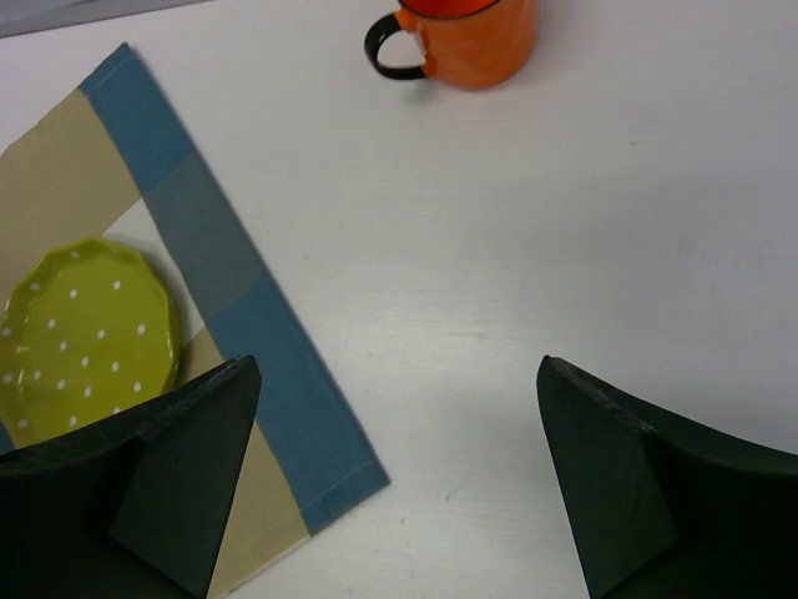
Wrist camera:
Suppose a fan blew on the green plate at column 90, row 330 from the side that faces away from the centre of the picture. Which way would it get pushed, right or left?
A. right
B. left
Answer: A. right
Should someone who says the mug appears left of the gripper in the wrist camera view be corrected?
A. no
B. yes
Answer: B. yes
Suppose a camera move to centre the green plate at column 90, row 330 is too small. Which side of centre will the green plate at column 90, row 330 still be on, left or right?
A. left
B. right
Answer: A. left
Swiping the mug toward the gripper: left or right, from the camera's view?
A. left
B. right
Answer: A. left
